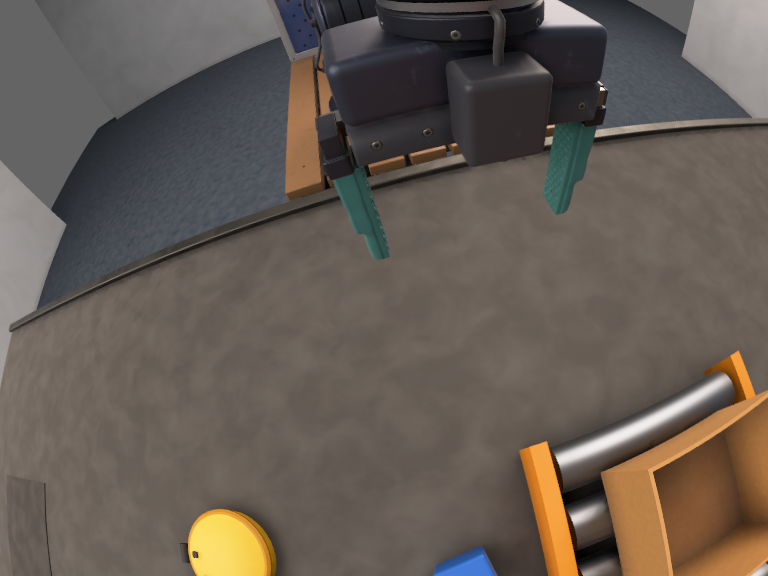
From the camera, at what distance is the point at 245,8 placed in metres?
2.95

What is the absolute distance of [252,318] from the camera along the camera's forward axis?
0.45 m

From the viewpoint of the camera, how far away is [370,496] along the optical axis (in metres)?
0.32

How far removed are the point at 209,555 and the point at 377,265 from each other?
1.343 feet

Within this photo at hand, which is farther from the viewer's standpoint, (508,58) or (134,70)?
(134,70)

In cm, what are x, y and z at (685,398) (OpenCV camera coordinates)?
(29.7, 10.9, 25.2)

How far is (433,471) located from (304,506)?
0.14 meters

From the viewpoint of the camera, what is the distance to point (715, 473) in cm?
20.1

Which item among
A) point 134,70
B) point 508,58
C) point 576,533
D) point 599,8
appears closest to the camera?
point 508,58

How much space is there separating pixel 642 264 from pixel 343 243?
401 millimetres

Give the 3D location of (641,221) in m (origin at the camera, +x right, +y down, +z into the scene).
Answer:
(0.359, -0.093, 0.403)

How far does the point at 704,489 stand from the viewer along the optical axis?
0.652 ft

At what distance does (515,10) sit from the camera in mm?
84

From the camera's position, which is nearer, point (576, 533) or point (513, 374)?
point (576, 533)

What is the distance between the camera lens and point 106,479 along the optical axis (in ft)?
1.21

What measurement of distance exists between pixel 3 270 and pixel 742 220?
3858 mm

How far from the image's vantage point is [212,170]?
2.14 m

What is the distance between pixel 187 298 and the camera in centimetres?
49.4

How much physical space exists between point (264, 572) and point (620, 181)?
2.237ft

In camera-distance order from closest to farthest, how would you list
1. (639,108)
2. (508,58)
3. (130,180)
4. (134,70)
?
(508,58), (639,108), (130,180), (134,70)

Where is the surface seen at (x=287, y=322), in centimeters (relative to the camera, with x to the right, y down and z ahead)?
(-12.1, 4.3, 43.7)

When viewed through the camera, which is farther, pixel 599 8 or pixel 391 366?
pixel 599 8

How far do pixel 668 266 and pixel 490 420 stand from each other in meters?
0.31
